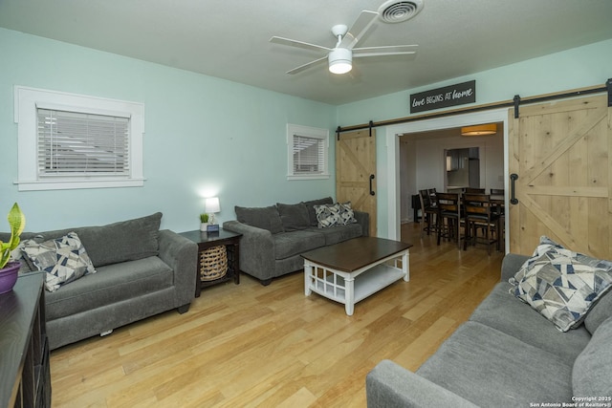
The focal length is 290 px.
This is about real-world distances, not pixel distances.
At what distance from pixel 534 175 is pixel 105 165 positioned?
4988 mm

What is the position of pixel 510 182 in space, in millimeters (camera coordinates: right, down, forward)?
(2602, -268, 3643)

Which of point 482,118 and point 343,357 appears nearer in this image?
point 343,357

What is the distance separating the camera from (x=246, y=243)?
355cm

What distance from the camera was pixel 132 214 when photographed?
3.29 metres

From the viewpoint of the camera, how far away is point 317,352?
7.08 feet

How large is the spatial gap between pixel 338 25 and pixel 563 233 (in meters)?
3.40

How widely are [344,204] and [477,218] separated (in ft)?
7.22

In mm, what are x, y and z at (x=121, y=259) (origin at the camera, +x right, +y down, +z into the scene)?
(-1823, 549, 2830)

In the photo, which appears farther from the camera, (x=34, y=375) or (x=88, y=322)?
(x=88, y=322)

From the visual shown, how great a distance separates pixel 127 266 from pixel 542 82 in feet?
16.3

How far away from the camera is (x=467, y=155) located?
786cm

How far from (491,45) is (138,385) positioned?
14.3 feet

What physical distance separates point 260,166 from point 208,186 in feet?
2.95

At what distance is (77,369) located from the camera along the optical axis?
2.01 meters

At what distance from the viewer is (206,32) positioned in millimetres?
2680

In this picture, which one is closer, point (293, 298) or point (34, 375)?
point (34, 375)

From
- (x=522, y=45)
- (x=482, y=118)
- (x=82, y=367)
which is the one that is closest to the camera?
(x=82, y=367)

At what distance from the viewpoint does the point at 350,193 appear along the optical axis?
5.45 metres

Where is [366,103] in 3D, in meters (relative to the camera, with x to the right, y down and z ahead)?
(1.08, -1.79, 5.11)

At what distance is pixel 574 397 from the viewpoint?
35.8 inches

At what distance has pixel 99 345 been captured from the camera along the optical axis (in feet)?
7.52

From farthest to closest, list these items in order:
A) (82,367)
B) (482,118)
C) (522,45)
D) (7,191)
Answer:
(482,118), (522,45), (7,191), (82,367)
